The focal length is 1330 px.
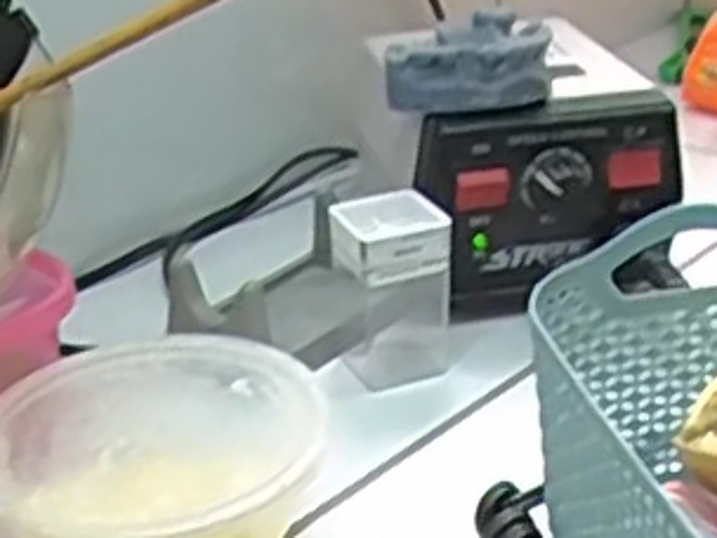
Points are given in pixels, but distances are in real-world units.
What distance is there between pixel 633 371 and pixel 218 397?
0.410 ft

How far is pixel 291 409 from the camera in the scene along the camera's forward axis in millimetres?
397

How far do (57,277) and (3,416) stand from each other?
0.05 metres

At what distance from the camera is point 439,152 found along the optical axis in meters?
0.49

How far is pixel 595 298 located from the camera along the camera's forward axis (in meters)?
0.38

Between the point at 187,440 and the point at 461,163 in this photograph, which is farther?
the point at 461,163

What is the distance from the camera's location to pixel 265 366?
16.33 inches

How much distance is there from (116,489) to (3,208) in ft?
0.33

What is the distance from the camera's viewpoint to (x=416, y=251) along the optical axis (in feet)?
1.51

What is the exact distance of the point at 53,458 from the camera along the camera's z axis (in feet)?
1.23

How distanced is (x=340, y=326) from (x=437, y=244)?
0.06 m

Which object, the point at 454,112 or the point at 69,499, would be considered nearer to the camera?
the point at 69,499

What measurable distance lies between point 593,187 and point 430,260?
0.259ft

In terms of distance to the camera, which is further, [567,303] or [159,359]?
[159,359]

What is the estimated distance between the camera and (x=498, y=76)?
48.5 cm

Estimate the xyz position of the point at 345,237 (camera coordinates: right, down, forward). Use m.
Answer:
(-0.005, -0.011, 0.461)

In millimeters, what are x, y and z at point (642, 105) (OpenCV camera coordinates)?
(106, -61, 501)

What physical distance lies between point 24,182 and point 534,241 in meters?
0.20

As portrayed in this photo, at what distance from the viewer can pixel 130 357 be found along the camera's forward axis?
42.8 cm

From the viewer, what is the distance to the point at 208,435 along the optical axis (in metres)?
0.39

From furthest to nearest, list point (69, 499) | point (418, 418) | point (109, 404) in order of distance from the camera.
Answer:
1. point (418, 418)
2. point (109, 404)
3. point (69, 499)

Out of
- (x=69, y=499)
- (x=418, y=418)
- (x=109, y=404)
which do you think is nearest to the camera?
(x=69, y=499)

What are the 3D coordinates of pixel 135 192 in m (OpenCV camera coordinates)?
(-0.109, -0.037, 0.647)
